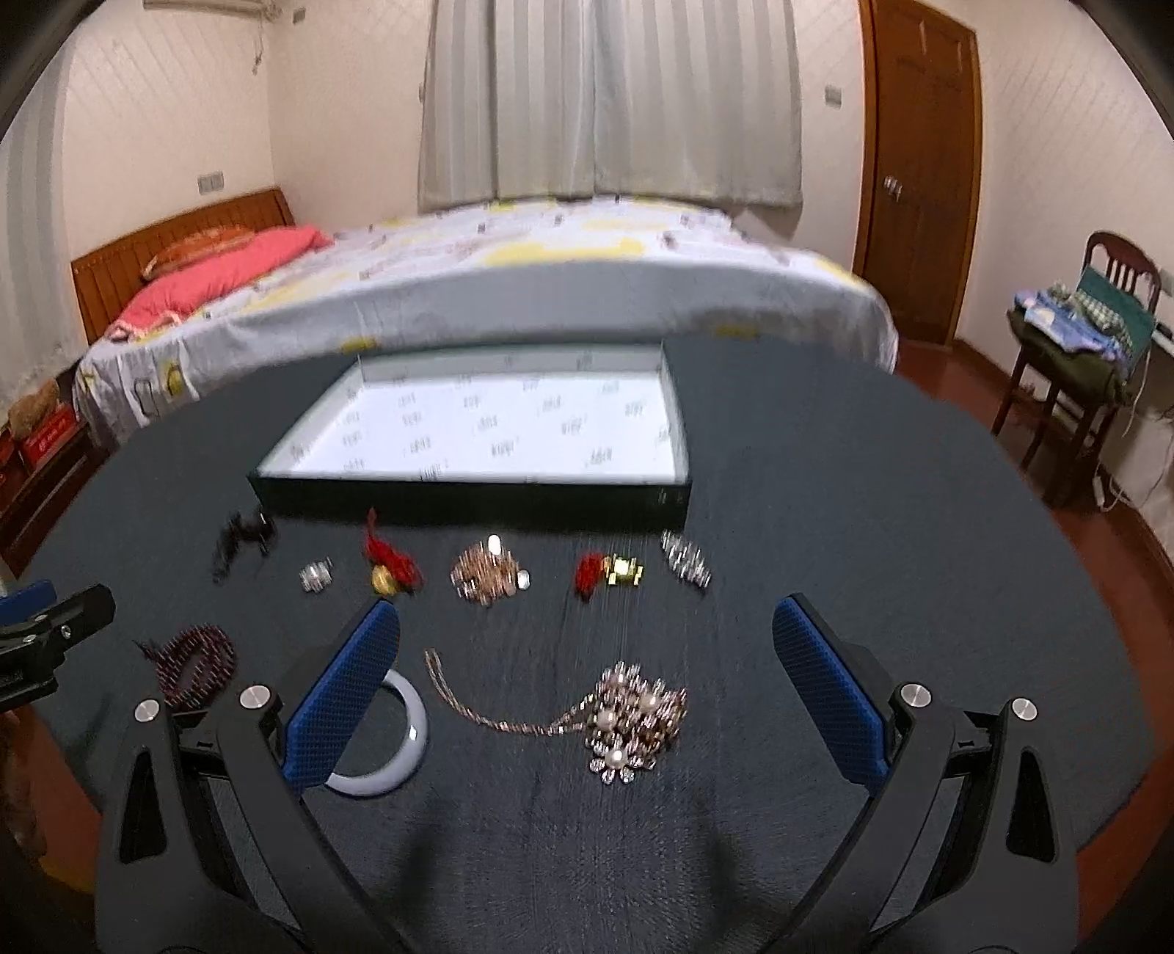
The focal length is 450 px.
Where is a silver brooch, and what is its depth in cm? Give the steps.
Pixel: (682, 555)
Endpoints: (672, 533), (699, 588)
Span in pixels = sqrt((699 - 672)^2 + (588 - 533)^2) = 61 px
True span: about 3.6 cm
Depth = focal length * true span / span in pixels = 450 * 3.6 / 61 = 26.6 cm
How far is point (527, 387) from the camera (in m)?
0.43
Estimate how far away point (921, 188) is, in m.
1.42
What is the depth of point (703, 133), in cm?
143.4
